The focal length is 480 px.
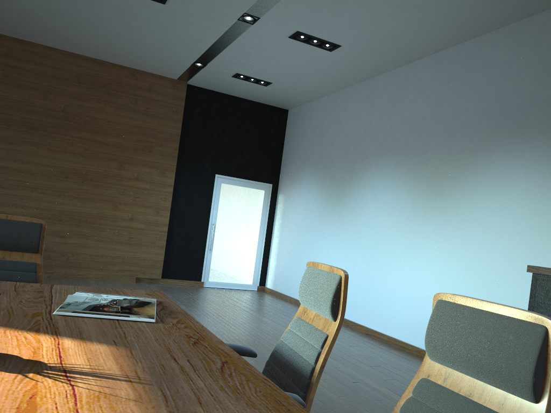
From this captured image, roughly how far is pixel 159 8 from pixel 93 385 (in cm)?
556

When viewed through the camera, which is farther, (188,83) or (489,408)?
(188,83)

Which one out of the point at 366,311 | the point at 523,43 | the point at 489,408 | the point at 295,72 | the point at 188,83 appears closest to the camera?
the point at 489,408

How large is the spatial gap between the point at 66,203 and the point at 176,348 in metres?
7.09

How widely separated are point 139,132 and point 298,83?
2895mm

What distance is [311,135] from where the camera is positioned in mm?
8647

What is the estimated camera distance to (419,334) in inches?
222

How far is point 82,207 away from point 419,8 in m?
5.97

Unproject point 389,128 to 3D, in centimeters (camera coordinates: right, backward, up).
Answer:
(159, -662, 139)

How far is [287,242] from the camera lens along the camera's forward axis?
9.02m

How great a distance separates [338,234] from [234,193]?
8.79 feet

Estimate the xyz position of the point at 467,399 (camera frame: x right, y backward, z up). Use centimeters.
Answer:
(51, -126, -45)

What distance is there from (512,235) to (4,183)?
23.7 ft

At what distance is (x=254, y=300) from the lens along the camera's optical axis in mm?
8203

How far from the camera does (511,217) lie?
4708 millimetres

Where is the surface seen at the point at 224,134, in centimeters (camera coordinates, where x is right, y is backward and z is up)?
(-98, -912, 180)

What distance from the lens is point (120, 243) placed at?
328 inches

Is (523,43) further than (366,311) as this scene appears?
No

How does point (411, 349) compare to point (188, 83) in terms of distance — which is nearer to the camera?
point (411, 349)

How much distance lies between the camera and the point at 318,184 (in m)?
8.22

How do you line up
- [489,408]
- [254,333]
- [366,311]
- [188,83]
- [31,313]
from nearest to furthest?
[489,408] → [31,313] → [254,333] → [366,311] → [188,83]

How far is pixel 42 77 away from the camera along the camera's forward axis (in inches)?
302

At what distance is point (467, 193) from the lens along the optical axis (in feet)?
17.2
